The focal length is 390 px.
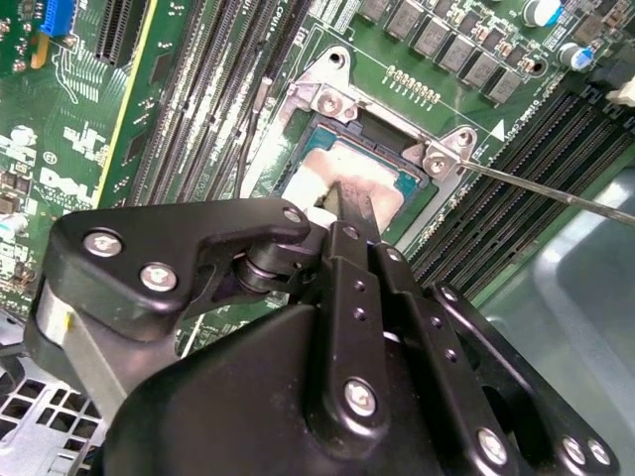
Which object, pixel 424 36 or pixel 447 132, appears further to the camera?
pixel 447 132

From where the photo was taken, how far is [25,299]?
202 mm

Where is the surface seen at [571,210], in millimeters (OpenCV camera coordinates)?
(108, -10, 165)

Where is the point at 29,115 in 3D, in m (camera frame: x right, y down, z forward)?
(-0.111, -0.046, 0.150)

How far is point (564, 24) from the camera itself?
12.8 cm

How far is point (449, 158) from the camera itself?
149mm

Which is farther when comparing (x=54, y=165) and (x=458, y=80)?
(x=54, y=165)

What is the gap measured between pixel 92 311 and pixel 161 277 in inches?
0.50

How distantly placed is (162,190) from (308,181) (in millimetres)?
61

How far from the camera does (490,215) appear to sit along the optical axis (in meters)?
0.17

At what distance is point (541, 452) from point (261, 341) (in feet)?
0.21

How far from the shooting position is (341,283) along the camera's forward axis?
92mm

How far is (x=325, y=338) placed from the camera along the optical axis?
75mm

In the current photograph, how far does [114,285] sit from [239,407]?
29 mm

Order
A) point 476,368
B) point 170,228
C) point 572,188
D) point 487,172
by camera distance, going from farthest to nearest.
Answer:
point 572,188
point 487,172
point 476,368
point 170,228

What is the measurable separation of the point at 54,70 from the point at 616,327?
0.22 meters

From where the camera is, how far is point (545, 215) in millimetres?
164

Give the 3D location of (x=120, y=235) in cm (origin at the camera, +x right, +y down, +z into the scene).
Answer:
(-3.8, 0.0, 7.6)

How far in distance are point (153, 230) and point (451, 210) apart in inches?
4.90

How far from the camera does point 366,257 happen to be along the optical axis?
0.12 metres

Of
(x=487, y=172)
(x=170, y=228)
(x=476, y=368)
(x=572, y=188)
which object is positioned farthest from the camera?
(x=572, y=188)

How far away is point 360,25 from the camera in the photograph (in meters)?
0.13

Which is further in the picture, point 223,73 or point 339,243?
point 223,73
